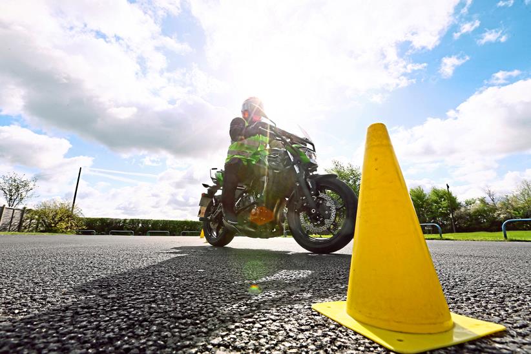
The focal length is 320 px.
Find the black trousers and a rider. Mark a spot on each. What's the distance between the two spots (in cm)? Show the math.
Black trousers: at (232, 182), depth ≈ 338.2 cm
Rider: at (242, 152), depth ≈ 339.0 cm
Offset in the image plane ≈ 33.5 cm
Depth offset = 339.0 - 338.2 = 0.8 cm
Straight-line distance = √(offset in the image plane² + depth offset²) = √(33.5² + 0.8²) = 33.5 cm
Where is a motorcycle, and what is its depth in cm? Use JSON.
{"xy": [284, 199], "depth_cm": 331.2}
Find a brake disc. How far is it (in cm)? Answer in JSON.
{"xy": [325, 219], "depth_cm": 292.7}
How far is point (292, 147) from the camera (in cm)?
324.7
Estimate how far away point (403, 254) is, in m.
1.368
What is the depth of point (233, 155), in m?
3.416
